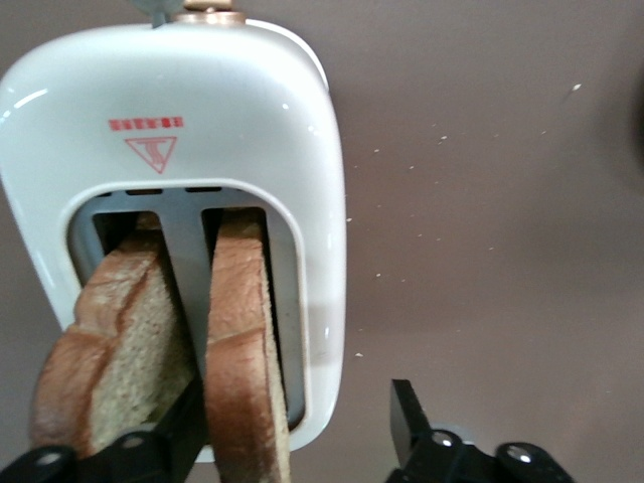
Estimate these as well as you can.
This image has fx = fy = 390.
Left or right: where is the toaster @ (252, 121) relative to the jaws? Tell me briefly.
Should be left.
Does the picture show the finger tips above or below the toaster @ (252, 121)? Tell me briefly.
The finger tips appear below the toaster @ (252, 121) in the picture.
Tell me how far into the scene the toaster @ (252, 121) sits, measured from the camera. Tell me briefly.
About 13.1 cm from the camera.
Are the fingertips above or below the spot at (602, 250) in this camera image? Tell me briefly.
In the camera image, the fingertips are below the spot at (602, 250).
